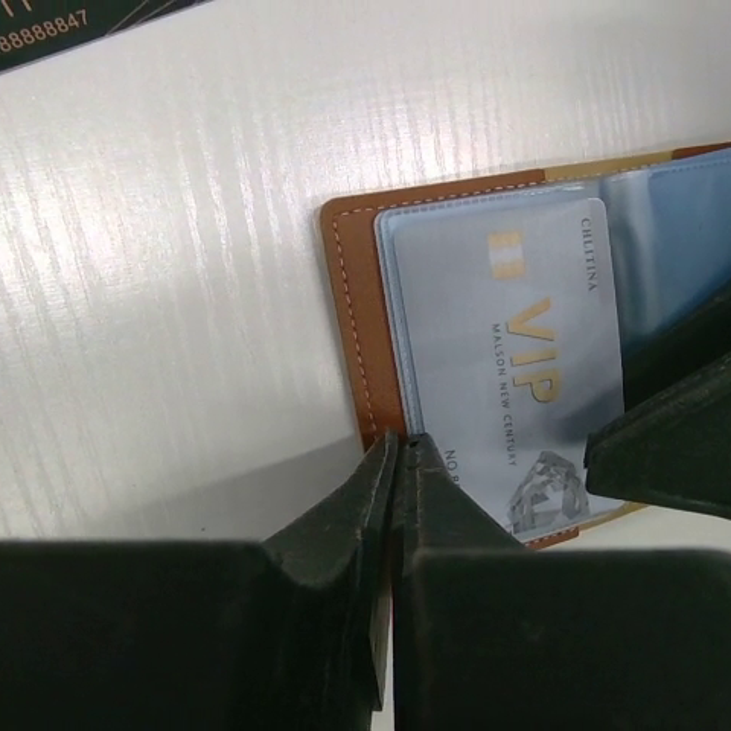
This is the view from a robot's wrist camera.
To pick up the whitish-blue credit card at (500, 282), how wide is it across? 2.3 in
